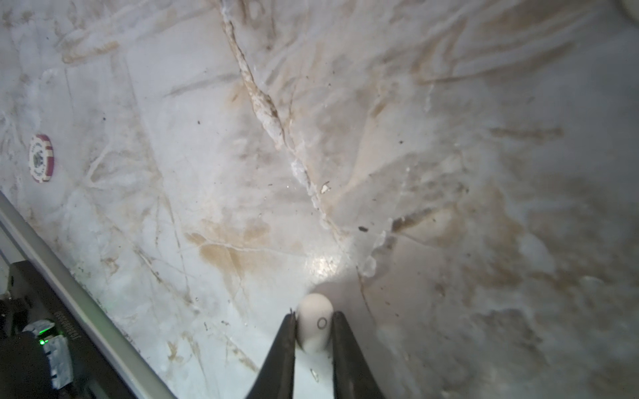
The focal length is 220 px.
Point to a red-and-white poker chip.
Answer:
(40, 158)

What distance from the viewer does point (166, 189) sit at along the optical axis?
0.138 metres

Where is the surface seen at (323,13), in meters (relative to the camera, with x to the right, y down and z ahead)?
(0.004, -0.073, 0.096)

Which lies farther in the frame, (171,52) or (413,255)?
(171,52)

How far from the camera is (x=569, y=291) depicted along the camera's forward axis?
0.227ft

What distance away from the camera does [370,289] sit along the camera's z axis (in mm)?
93

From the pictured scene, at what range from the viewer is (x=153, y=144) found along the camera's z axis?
0.141 metres

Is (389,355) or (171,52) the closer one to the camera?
(389,355)

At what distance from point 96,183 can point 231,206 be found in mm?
131

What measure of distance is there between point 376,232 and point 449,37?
0.071 meters

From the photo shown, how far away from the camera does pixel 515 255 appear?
7.4 centimetres

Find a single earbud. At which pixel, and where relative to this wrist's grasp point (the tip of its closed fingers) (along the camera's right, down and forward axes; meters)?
(314, 305), offset (0.001, -0.008, -0.002)

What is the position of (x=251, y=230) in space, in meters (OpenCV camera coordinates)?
(-0.032, 0.016, 0.115)

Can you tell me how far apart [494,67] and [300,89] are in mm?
72

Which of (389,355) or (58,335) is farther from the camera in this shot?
(58,335)

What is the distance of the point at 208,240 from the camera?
0.415ft

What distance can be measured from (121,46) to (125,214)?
107mm

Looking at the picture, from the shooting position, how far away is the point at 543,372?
0.072 m

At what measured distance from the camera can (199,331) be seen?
0.435ft
